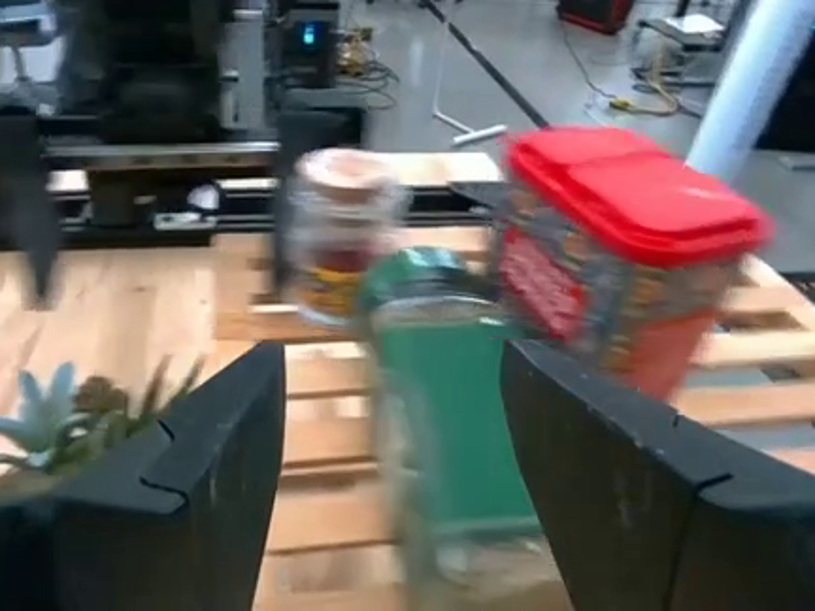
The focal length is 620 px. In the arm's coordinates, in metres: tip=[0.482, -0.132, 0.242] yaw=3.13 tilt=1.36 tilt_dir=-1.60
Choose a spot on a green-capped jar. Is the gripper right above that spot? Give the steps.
Green-capped jar: at (442, 402)
Spot straight below the gripper: below the picture
Error right in the picture: about 0.018 m
Error up in the picture: about 0.025 m
Picture right, in the arm's axes = (cos(yaw), sin(yaw)) = (cos(3.13), sin(3.13)) = (-1.000, 0.012)
Picture up, in the arm's axes = (-sin(yaw), cos(yaw)) = (-0.012, -1.000)
Move = error right * picture right + error up * picture up = 0.018 * (-1.000, 0.012) + 0.025 * (-0.012, -1.000) = (-0.018, -0.025) m
Goal = tip + move = (0.482, -0.132) + (-0.018, -0.025) = (0.464, -0.157) m
Distance to move = sqrt((-0.018)^2 + (-0.025)^2) = 0.031 m
Lined up (within 0.02 m)? 0.031 >= 0.02, so no
